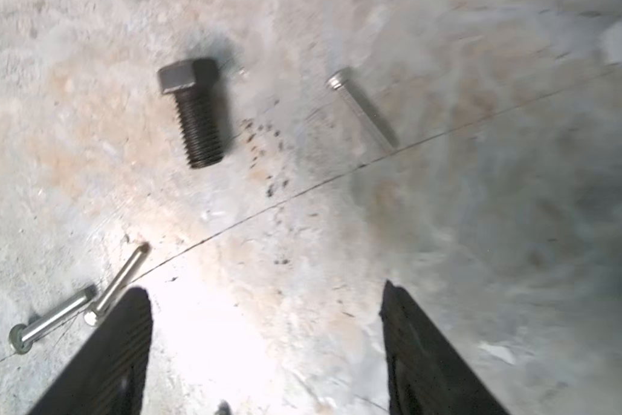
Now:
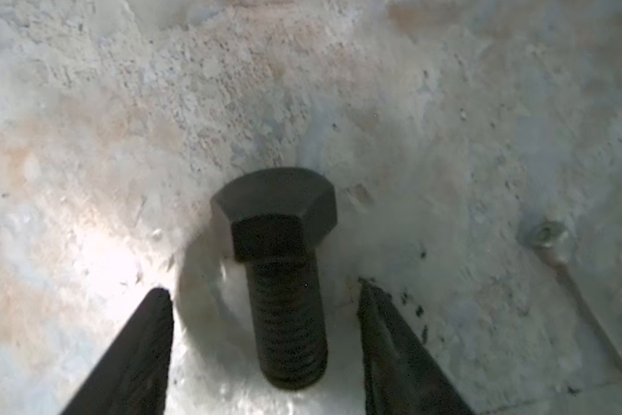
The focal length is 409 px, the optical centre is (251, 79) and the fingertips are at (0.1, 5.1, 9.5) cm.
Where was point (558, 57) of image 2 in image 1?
out of view
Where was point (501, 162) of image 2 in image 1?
[314, 45]
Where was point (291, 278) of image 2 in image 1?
[192, 100]
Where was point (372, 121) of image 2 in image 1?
[245, 33]
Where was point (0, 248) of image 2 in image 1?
[54, 133]
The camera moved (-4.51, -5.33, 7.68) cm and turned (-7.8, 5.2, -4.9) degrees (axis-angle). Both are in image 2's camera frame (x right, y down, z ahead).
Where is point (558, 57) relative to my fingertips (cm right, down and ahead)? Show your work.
Same point in image 1: out of view, so can't triangulate
Depth ≈ 9.4 cm
Right of the camera = (x - centre x) × depth / focal length = (558 - 251) × 9.4 / 409 = 7.1 cm
Down from the camera = (y - centre y) × depth / focal length = (57 - 79) × 9.4 / 409 = -0.5 cm
Offset = (right, down, depth) - fingertips = (7.1, -0.5, 9.4) - (0.1, 5.1, 9.5) = (7.0, -5.6, -0.1) cm
Would the fingertips close on that exact spot? no
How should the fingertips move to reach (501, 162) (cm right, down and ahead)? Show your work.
Same point in image 1: (314, 45)
Lens distortion: small
Without the rotation = (314, 45) rotated by (7.8, -5.2, 4.9) degrees = (282, -7)
Disparity in x = 282 - 501 = -219 px
Pixels from centre = 282 - 251 = 31 px
Depth = (focal length × move right - pixels from centre × move ahead) / disparity = (409 × (-4.51) - 31 × 7.68) / (-219) = (-1844.59 - 238.08) / (-219) = -2082.67 / (-219) = 9.5 cm
Right of the camera = (x - centre x) × depth / focal length = (501 - 251) × 9.5 / 409 = 5.8 cm
Down from the camera = (y - centre y) × depth / focal length = (162 - 79) × 9.5 / 409 = 1.9 cm
Offset = (right, down, depth) - fingertips = (5.8, 1.9, 9.5) - (0.1, 5.1, 9.5) = (5.7, -3.2, 0.0) cm
Would the fingertips close on that exact spot? no
